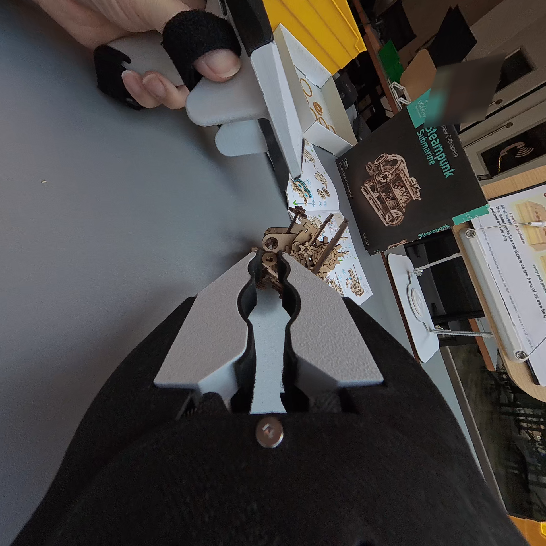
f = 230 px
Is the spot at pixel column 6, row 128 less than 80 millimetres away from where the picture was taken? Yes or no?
No.

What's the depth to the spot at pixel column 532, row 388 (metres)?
About 0.332 metres.

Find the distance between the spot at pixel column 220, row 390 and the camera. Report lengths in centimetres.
About 6.8 centimetres.

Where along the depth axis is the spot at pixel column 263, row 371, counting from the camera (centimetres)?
About 19.4 centimetres.

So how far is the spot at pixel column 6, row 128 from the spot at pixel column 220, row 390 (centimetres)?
About 18.5 centimetres.

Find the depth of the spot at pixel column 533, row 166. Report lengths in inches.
About 124.7 inches.

